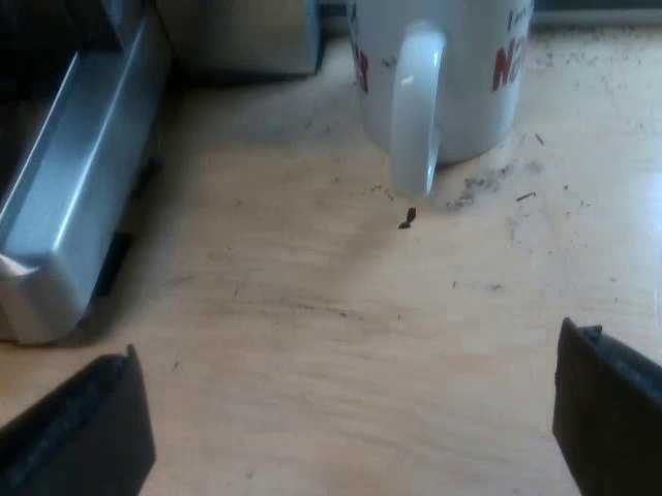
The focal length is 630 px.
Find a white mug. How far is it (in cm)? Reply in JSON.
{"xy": [438, 62], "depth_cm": 24.5}
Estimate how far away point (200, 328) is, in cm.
28.2
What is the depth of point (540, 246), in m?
0.284
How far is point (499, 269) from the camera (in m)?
0.280
